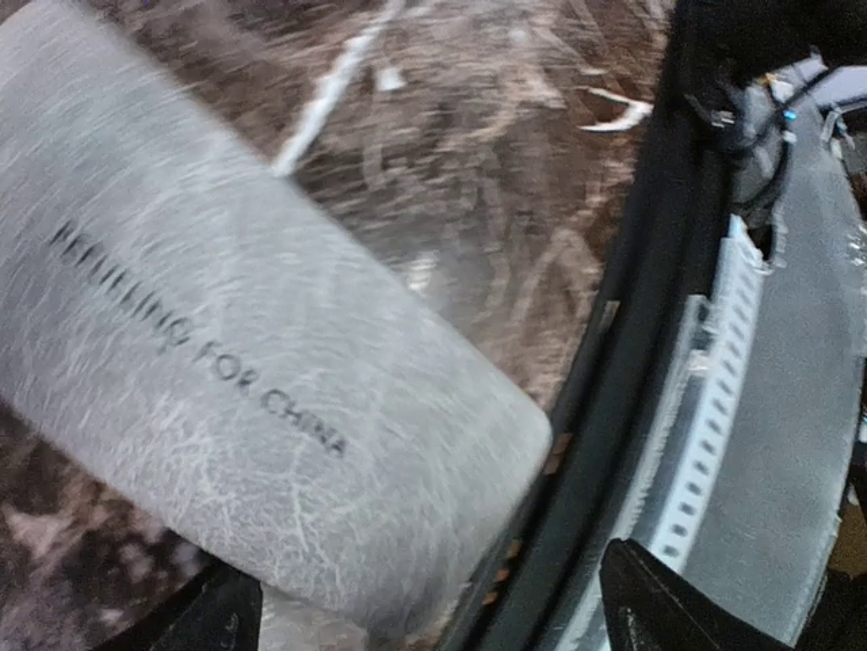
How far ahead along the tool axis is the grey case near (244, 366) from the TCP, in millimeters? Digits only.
5
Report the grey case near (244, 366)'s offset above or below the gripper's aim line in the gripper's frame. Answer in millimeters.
up: 49
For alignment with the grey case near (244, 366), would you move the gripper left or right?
left
